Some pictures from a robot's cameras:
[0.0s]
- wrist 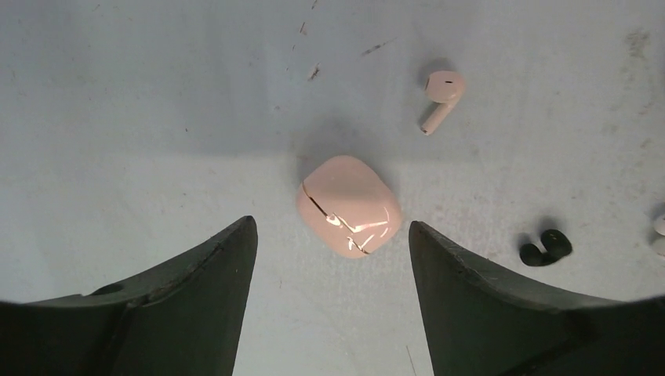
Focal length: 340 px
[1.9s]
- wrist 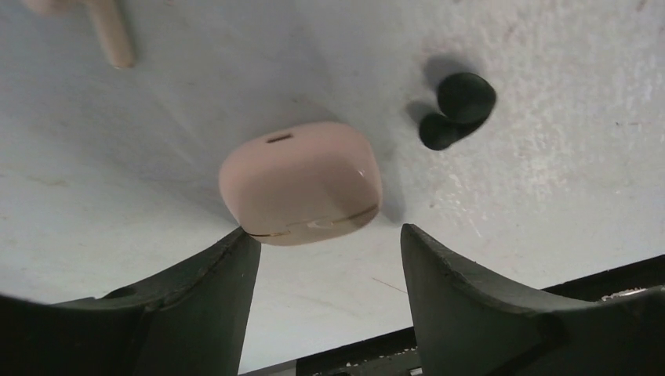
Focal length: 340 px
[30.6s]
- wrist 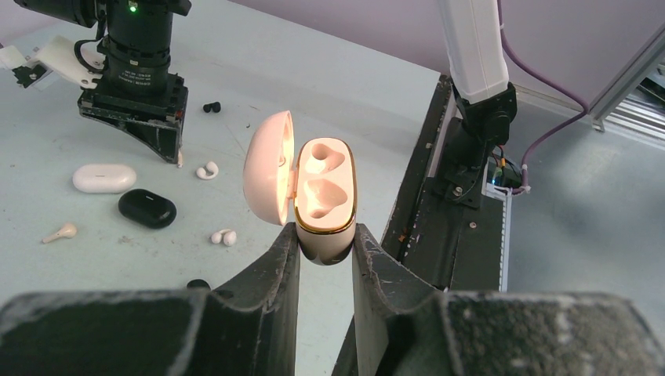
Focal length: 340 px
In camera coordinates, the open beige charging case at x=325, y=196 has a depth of 12.6 cm.
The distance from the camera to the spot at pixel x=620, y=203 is 54.0 cm.
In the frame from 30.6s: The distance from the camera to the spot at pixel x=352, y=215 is 11.9 cm.
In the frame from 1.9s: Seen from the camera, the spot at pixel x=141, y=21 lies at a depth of 9.0 cm.
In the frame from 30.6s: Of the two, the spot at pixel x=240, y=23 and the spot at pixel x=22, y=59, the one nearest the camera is the spot at pixel x=22, y=59.
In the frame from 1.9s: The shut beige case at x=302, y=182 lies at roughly 10.5 cm from the camera.
